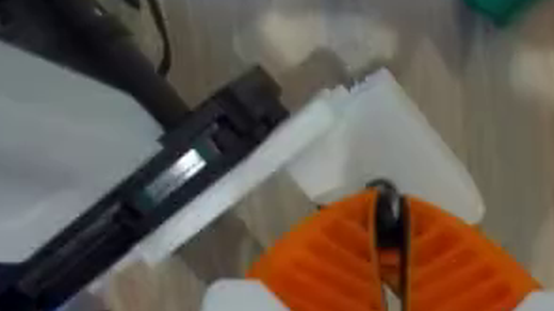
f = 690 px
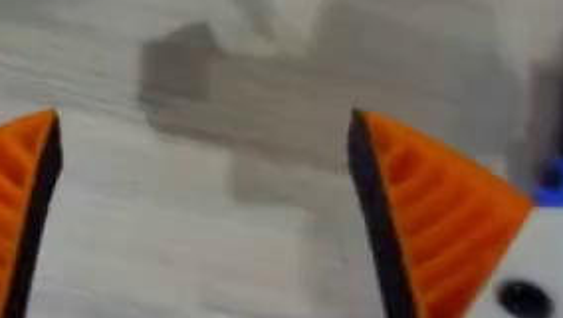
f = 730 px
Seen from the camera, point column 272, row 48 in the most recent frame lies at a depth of 14 in.
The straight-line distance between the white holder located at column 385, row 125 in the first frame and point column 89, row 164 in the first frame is 3 in.
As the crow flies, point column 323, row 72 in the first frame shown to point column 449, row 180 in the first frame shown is 7 in.
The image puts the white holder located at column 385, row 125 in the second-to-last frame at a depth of 8 in.
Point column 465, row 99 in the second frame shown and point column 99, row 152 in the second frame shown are 7 in apart.
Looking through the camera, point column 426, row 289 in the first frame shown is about 6 in away.
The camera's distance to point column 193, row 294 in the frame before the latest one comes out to 17 in.
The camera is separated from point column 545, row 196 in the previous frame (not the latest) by 14 in.
